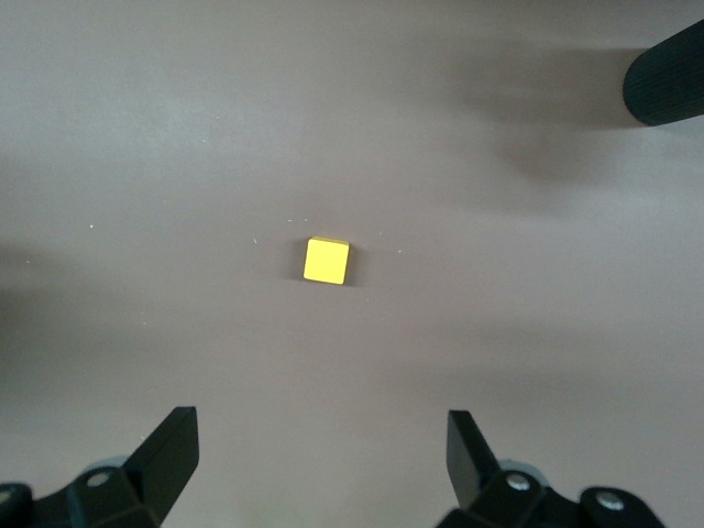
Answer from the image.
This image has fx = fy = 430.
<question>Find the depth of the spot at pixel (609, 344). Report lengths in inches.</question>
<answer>About 23.0 inches.</answer>
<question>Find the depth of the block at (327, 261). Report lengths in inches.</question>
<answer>About 20.5 inches.</answer>
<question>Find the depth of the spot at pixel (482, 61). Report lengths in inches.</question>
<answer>About 20.8 inches.</answer>
